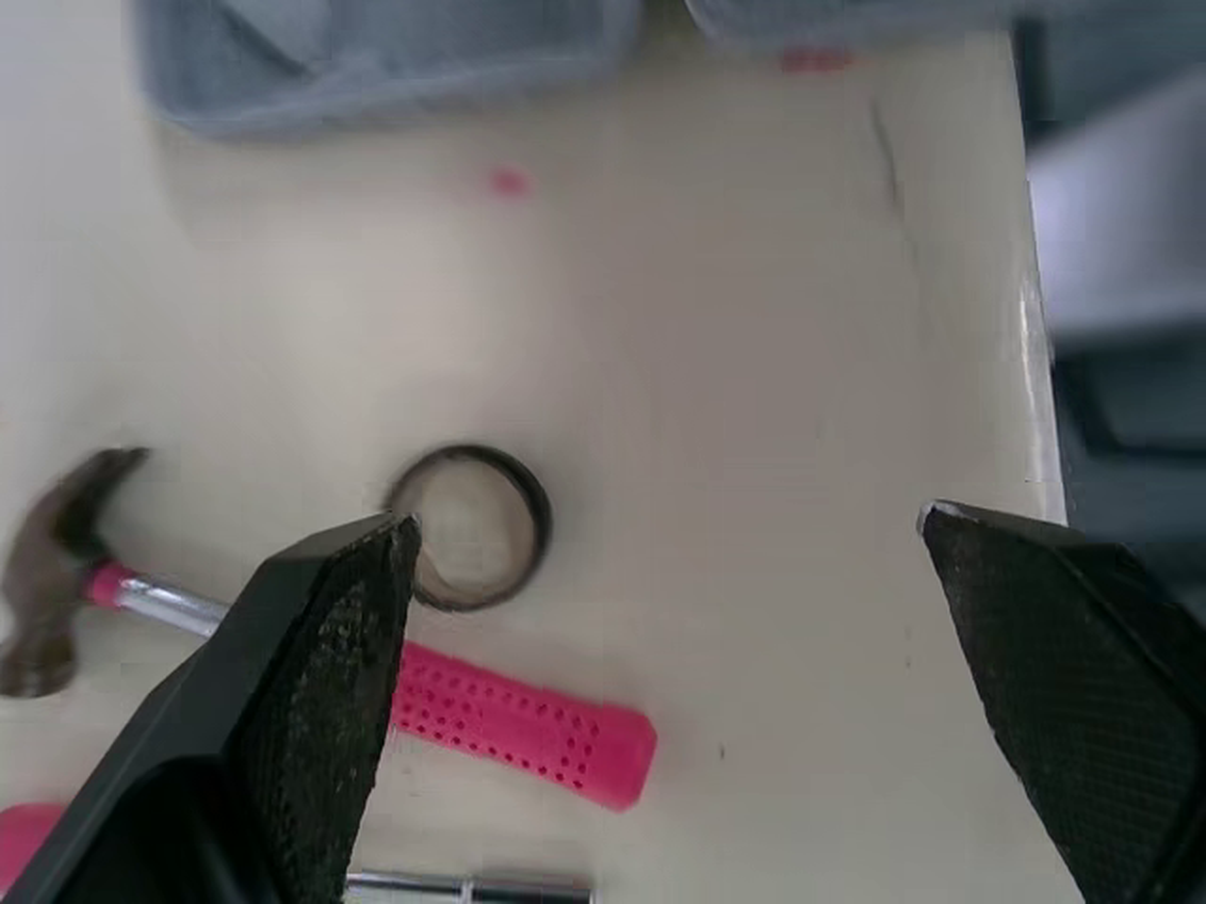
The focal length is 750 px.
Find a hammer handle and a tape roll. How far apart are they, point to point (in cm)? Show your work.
Hammer handle: at (509, 726), depth ≈ 17.0 cm
Tape roll: at (479, 552), depth ≈ 18.0 cm
Offset across the image ≈ 3.9 cm
Depth offset = 18.0 - 17.0 = 1.0 cm
Total distance = sqrt(offset across the image^2 + depth offset^2) = sqrt(3.9^2 + 1.0^2) = 4.0 cm
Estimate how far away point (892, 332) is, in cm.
17.7
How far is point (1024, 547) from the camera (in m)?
0.08
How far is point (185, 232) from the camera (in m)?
0.19
